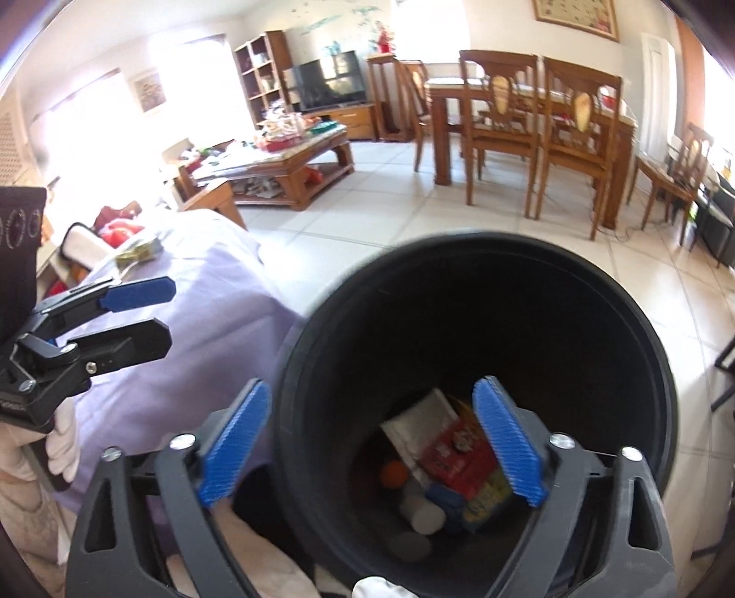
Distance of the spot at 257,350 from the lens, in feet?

From the lens, the spot at 257,350 is about 0.8 ft away.

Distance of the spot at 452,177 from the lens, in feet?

From the lens, the spot at 452,177 is about 6.4 ft away.

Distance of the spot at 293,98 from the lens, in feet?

From the lens, the spot at 293,98 is about 10.3 ft away.

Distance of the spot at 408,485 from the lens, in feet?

From the lens, the spot at 408,485 is about 1.0 ft away.

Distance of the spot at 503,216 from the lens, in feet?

From the lens, the spot at 503,216 is about 4.9 ft away.

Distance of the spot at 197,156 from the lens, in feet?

From the lens, the spot at 197,156 is about 8.6 ft away.

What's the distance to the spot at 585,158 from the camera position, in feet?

The distance from the camera to the spot at 585,158 comes out to 3.6 ft.

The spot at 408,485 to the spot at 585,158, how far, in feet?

The spot at 408,485 and the spot at 585,158 are 5.8 ft apart.

